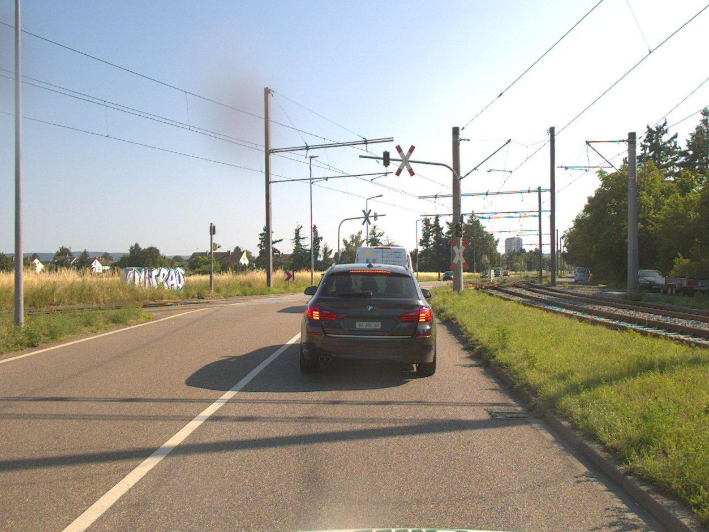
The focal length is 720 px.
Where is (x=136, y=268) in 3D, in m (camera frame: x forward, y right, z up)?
(32.10, -9.61, -0.09)

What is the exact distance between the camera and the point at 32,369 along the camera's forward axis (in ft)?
32.7

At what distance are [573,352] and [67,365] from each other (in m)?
7.06

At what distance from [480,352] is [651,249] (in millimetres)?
53540

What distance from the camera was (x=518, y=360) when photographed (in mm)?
9801

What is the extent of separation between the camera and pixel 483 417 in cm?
726

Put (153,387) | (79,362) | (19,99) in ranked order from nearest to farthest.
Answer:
(153,387) → (79,362) → (19,99)

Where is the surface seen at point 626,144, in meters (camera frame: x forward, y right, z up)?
(33.30, 12.64, 5.39)

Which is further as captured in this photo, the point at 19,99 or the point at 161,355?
the point at 19,99

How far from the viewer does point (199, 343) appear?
1334cm

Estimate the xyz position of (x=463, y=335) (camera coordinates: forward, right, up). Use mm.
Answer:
(14769, 2234, -1355)

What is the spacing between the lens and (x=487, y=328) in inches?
551

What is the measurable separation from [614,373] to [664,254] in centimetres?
4615

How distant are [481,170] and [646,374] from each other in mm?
26827

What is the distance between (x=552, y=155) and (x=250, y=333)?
48.8 metres

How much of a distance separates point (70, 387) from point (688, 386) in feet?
22.4

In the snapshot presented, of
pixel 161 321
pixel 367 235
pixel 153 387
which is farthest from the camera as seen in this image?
pixel 367 235

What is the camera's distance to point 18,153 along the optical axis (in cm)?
1346

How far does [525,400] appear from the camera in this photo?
819 centimetres

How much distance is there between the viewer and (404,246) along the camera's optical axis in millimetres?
22482

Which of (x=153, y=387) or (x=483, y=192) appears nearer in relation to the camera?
(x=153, y=387)

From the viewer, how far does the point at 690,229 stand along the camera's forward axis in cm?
3731

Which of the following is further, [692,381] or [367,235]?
[367,235]
